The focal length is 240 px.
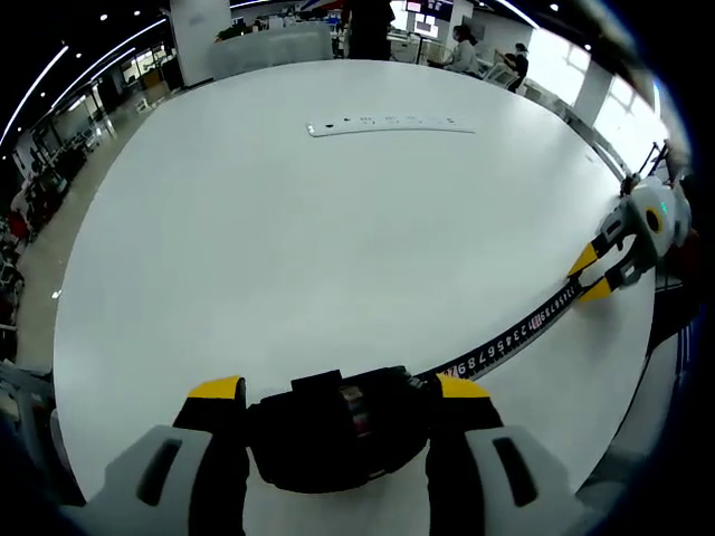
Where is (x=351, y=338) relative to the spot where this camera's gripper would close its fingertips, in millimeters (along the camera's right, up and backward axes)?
(-4, 16, -46)

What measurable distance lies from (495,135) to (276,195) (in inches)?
16.95

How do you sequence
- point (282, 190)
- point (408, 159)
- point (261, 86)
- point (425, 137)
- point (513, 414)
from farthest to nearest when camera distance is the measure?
point (261, 86) → point (425, 137) → point (408, 159) → point (282, 190) → point (513, 414)

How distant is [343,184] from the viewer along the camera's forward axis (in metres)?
0.23

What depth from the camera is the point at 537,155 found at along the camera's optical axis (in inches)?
13.46

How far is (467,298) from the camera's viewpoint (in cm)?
18.0

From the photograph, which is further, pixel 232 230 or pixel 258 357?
pixel 232 230

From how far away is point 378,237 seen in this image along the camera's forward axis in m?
0.20

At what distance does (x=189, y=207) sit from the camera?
0.21 meters

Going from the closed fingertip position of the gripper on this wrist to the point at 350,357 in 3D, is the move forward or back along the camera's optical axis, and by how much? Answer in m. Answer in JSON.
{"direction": "forward", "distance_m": 0.040}

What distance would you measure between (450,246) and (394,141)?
7.03 inches

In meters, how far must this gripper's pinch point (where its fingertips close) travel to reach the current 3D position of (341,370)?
0.04

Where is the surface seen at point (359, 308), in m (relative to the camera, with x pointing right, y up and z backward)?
(0.005, -0.022, -0.172)

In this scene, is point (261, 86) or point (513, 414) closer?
point (513, 414)

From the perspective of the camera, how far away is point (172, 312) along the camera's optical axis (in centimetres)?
15.9

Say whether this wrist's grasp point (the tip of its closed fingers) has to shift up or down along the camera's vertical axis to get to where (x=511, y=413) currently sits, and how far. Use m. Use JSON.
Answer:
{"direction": "down", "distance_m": 0.051}

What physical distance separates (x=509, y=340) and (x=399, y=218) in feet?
0.47

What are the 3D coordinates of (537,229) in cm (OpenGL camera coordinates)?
(23.6, 6.2, -22.8)

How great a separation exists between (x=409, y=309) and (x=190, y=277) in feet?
0.61

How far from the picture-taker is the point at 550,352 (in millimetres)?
158

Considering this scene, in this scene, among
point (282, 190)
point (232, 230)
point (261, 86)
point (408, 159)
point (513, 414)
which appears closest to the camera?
point (513, 414)

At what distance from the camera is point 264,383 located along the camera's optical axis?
143 millimetres

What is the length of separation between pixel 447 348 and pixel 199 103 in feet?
2.40

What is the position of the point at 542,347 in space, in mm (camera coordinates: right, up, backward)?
(177, -65, -161)

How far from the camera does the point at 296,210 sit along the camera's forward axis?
0.21m

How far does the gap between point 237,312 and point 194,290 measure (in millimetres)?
48

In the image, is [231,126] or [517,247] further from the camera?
[231,126]
